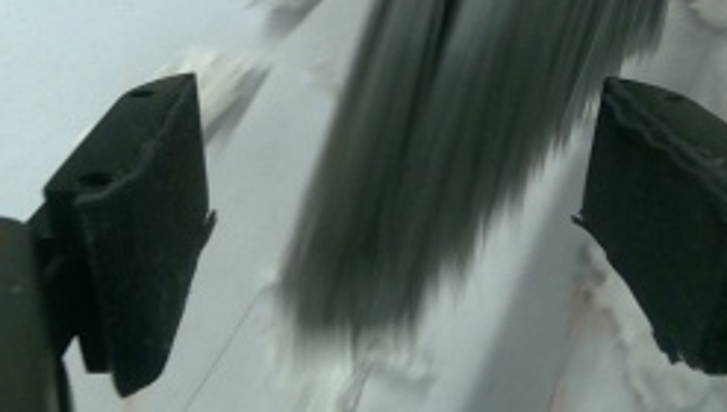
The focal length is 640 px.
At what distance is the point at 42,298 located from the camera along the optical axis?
0.230ft

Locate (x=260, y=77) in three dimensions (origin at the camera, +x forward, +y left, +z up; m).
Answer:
(0.234, 0.038, 0.048)

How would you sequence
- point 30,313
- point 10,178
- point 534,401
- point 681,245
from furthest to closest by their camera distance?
1. point 10,178
2. point 534,401
3. point 681,245
4. point 30,313

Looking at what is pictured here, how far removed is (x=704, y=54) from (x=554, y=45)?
0.434 feet

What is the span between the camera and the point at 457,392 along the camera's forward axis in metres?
0.188

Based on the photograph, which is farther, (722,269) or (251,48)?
(251,48)

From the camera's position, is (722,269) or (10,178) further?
(10,178)

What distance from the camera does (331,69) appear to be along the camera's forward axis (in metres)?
0.232

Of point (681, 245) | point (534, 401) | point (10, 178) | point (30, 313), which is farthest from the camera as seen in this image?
point (10, 178)

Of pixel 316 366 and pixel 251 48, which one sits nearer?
pixel 316 366

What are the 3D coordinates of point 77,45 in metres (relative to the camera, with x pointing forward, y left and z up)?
(0.249, 0.114, 0.064)

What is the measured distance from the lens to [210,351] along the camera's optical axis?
0.200m

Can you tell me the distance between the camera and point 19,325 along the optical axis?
0.064 meters

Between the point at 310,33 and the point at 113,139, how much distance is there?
0.162m

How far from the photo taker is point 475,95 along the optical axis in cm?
11.2

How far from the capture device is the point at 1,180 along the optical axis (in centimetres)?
23.0

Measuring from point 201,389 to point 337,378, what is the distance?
0.042 metres

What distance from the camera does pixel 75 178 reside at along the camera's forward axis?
78 mm

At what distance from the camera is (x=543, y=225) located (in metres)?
0.203

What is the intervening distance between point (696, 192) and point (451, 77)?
0.044 metres

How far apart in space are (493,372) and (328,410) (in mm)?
50

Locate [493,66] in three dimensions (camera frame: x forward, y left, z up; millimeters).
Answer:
(111, -23, 25)

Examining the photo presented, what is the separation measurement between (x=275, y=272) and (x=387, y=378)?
49 mm
